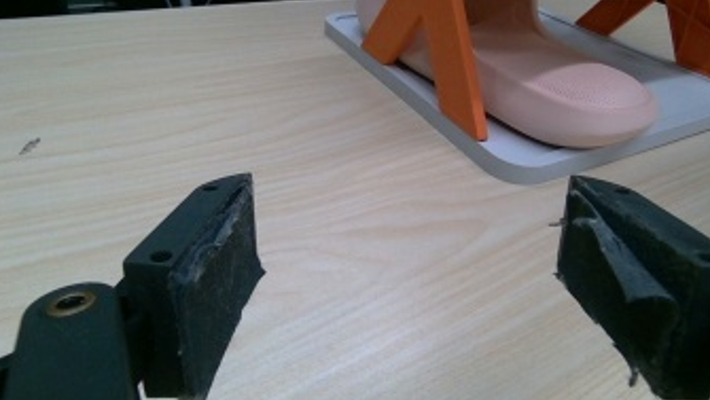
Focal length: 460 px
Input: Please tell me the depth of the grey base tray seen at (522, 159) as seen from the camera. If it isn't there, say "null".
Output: Roughly 24.3 centimeters.
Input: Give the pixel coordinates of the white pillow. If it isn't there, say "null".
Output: null
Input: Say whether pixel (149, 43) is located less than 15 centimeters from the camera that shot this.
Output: nope
